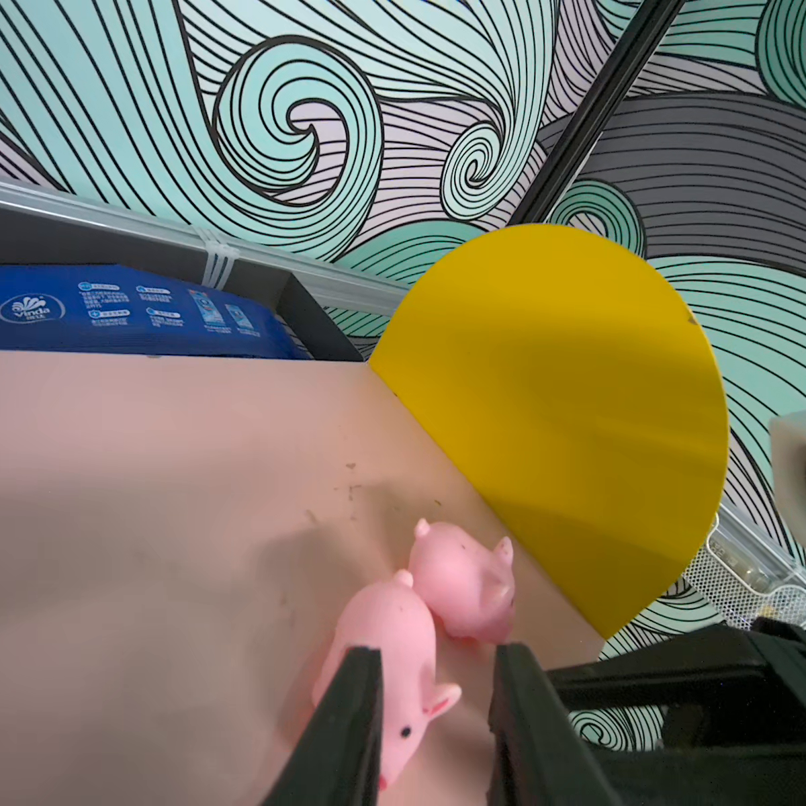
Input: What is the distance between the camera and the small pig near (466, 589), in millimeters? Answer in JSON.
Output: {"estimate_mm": 168}
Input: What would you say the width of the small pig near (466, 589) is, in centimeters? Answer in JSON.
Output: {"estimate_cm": 4.1}
